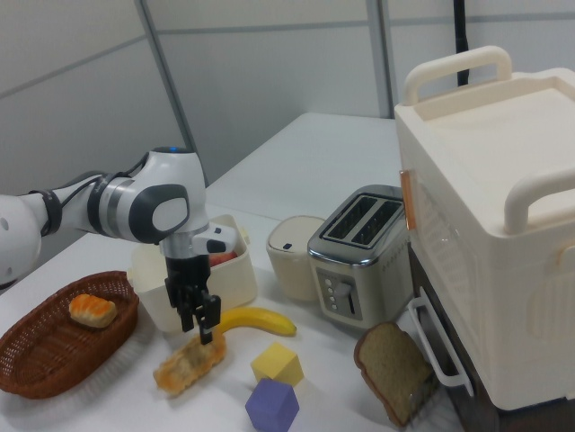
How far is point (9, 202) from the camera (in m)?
0.629
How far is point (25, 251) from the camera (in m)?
0.622
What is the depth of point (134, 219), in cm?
78.4
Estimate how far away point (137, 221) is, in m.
0.786
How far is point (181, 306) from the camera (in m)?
0.994
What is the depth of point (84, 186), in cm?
83.4
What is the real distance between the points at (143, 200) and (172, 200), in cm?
4.5
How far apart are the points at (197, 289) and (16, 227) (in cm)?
37.4
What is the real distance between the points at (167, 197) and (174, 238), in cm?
10.2
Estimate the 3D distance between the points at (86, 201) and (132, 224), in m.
0.097
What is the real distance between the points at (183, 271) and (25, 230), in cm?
32.9
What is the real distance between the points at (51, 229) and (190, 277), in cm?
23.8
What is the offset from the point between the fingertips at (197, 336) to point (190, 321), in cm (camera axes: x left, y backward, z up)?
1.5, -1.7, 2.3
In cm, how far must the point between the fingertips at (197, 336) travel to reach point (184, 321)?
3.6
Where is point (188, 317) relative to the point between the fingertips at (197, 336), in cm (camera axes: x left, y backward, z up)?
1.8, -1.0, 3.3
